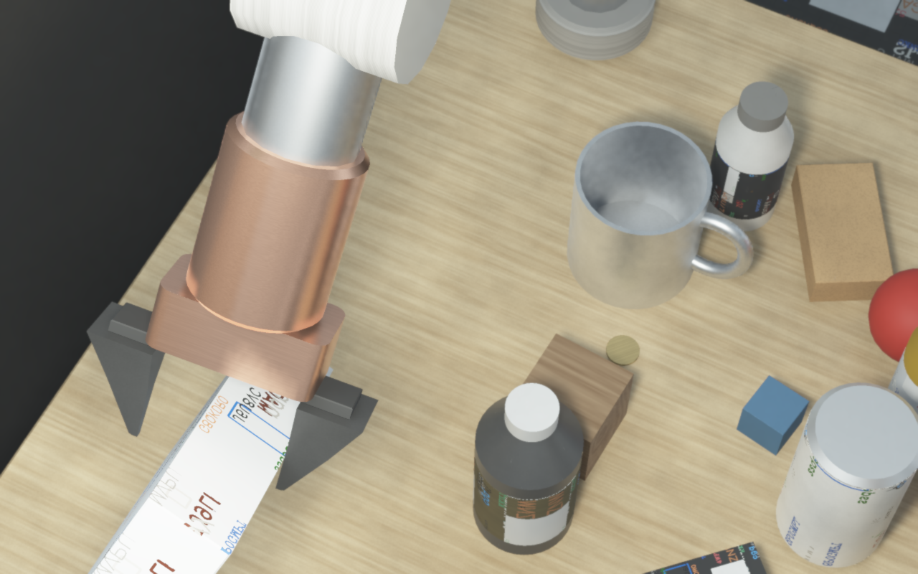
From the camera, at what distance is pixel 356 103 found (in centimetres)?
74.0

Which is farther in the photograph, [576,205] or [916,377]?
[576,205]

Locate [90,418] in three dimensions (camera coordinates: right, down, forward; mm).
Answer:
(-232, 83, 1185)

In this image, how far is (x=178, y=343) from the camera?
79.2 cm

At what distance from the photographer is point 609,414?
113.3 cm

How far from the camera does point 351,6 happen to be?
2.314ft

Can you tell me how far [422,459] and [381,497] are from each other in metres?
0.036

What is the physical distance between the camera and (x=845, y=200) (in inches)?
48.89

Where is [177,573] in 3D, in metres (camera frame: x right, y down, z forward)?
(-0.114, 0.116, 0.759)

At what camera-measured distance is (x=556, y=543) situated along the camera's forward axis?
114.3 centimetres

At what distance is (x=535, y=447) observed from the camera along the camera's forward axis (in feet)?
3.434

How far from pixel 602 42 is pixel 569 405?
0.991 ft

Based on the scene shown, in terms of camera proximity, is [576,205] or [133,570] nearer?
[133,570]

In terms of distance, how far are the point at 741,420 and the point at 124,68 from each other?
1.787ft

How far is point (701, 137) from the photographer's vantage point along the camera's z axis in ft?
4.260

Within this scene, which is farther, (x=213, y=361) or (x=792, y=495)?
(x=792, y=495)

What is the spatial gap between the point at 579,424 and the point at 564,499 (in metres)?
0.046
